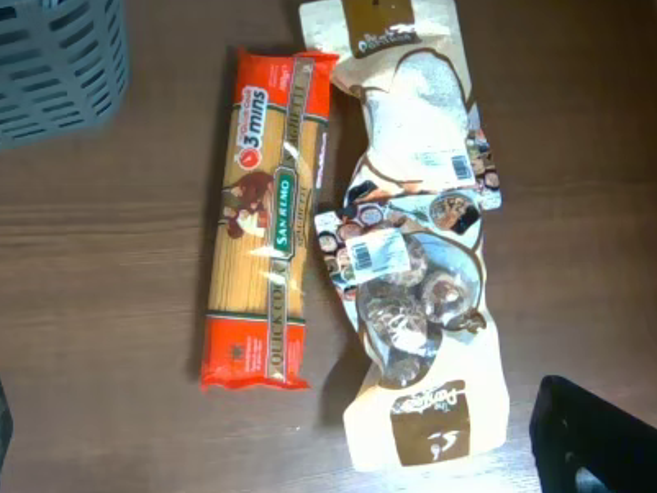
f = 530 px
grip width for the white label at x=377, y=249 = 36 mm.
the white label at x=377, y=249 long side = 50 mm.
